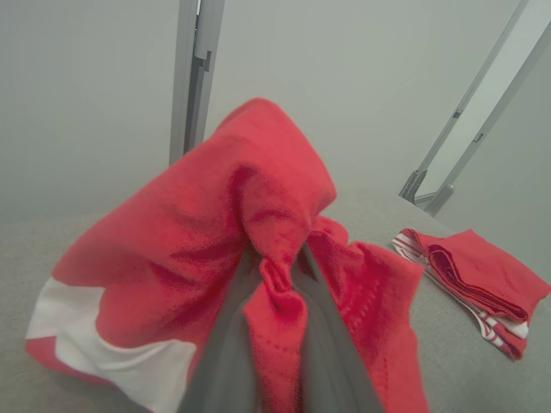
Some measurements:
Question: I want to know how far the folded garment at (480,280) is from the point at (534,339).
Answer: about 10.2cm

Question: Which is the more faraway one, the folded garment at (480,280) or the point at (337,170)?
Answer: the point at (337,170)

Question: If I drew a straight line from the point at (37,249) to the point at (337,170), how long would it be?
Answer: about 79.0cm

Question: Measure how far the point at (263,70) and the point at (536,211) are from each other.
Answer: about 90.3cm

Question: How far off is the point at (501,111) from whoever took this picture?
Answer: about 90.2cm

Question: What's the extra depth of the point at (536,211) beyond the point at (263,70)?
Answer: about 23.0cm

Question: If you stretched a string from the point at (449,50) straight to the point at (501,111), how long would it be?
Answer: about 29.2cm

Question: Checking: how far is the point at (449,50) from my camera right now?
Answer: about 81.7cm

